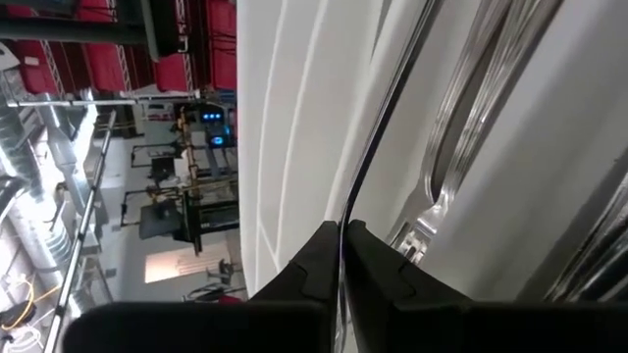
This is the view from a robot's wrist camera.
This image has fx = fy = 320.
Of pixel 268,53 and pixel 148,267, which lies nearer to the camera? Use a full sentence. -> Between pixel 268,53 and pixel 148,267, the lens is nearest to pixel 268,53.
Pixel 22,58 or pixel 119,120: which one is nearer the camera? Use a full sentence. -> In this photo, of pixel 22,58 and pixel 119,120, the one closer to the camera is pixel 22,58.
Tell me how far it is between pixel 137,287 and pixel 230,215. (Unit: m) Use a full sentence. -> The actual distance between pixel 137,287 and pixel 230,215 is close to 1.43 m.
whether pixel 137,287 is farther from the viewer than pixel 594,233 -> Yes
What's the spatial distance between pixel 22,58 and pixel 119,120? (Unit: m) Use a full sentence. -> The 3D distance between pixel 22,58 and pixel 119,120 comes to 2.77 m.
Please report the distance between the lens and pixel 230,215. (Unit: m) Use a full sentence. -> Relative to the camera, pixel 230,215 sits at a depth of 4.33 m.
